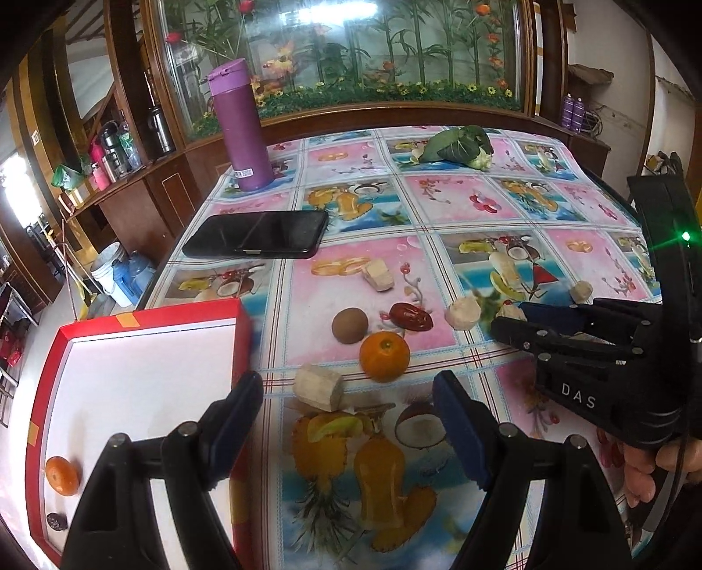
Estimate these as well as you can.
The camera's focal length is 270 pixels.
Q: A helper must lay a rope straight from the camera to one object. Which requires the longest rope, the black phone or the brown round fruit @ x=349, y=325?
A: the black phone
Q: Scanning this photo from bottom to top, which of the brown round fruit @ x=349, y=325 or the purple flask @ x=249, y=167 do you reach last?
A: the purple flask
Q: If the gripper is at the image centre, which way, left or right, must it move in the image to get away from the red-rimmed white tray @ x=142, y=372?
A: right
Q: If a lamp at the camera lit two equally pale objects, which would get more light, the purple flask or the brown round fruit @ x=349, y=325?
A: the brown round fruit
